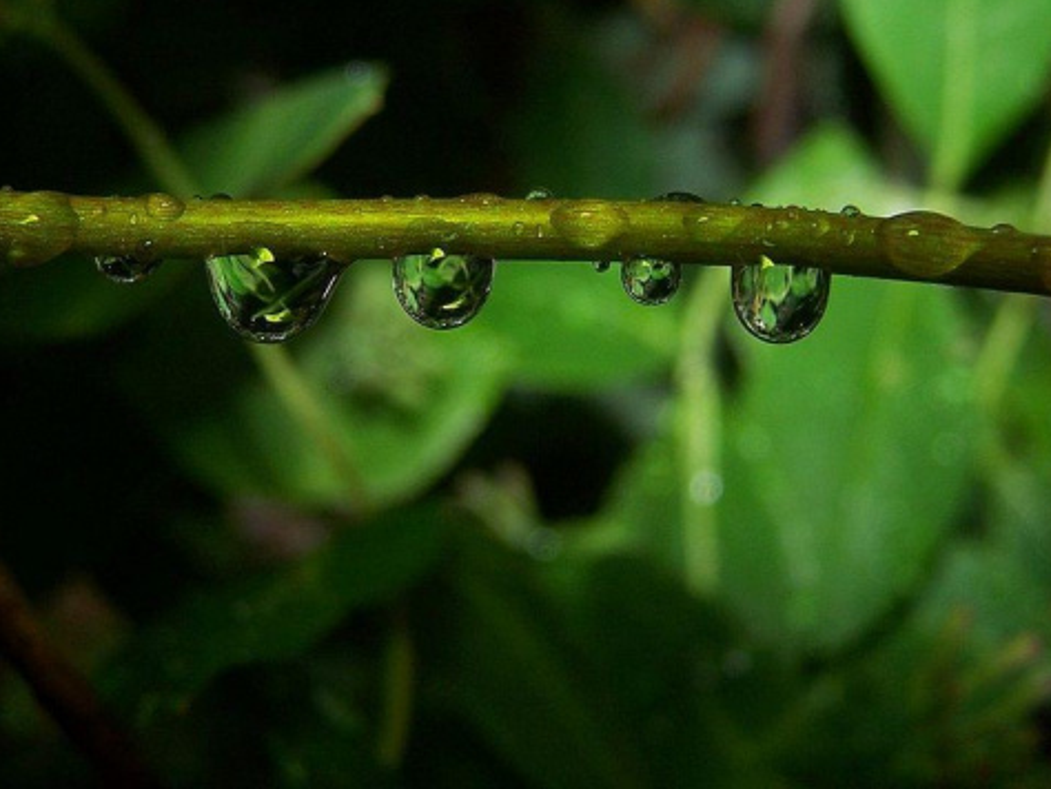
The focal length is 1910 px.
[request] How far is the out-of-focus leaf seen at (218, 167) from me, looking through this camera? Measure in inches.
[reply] I'd estimate 4.0 inches.
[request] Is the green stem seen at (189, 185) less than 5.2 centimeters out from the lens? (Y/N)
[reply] N
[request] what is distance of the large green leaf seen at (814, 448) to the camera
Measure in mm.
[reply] Estimated at 110 millimeters.
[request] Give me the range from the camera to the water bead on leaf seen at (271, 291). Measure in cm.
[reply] It's 6.6 centimeters away.
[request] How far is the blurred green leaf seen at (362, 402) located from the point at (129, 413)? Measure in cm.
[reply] Roughly 1.4 centimeters.
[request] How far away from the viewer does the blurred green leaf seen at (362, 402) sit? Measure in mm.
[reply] Its depth is about 114 millimeters.
